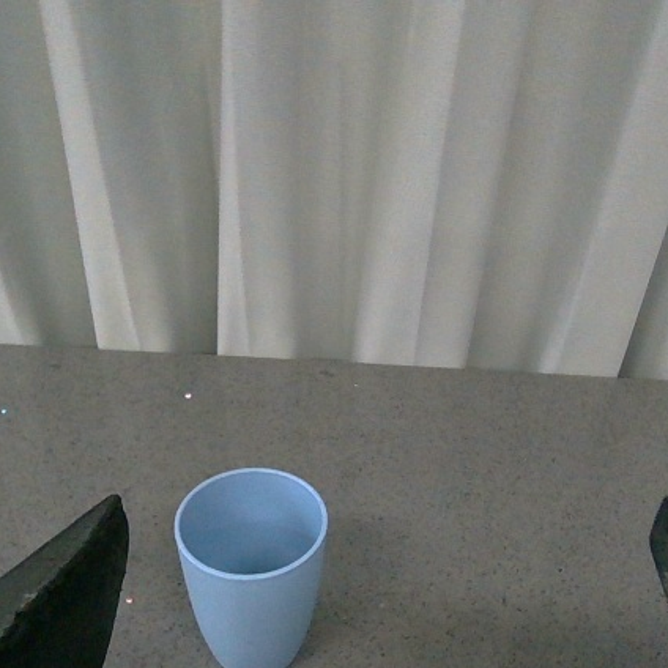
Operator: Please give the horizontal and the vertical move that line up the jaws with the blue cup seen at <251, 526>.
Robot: 5.4 cm left and 19.7 cm down
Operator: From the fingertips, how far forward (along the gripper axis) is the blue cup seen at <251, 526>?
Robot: About 21.3 cm
